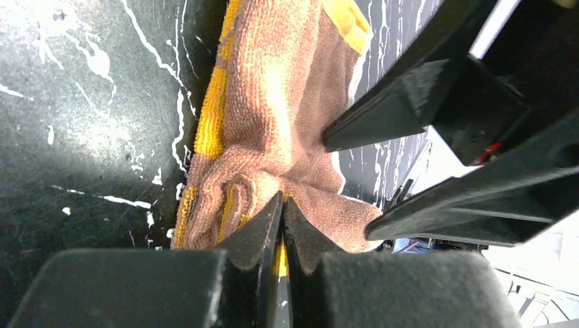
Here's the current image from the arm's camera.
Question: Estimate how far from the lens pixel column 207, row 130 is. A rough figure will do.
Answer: 5 inches.

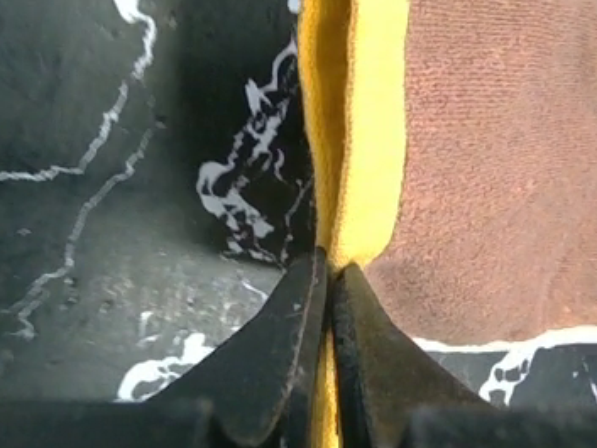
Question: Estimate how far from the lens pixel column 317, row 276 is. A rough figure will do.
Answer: 5 inches.

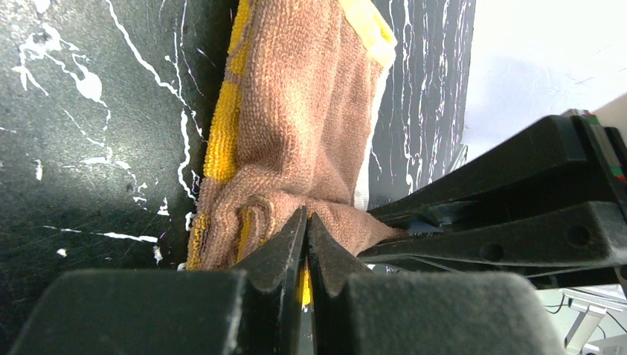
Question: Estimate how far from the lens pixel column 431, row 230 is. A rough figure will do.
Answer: 8 inches.

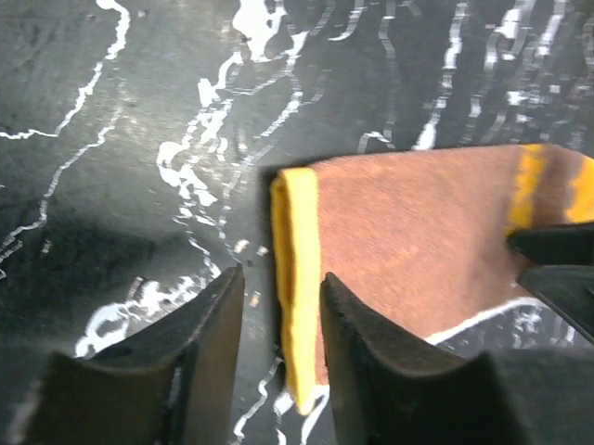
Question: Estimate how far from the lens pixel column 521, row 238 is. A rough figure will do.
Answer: 12 inches.

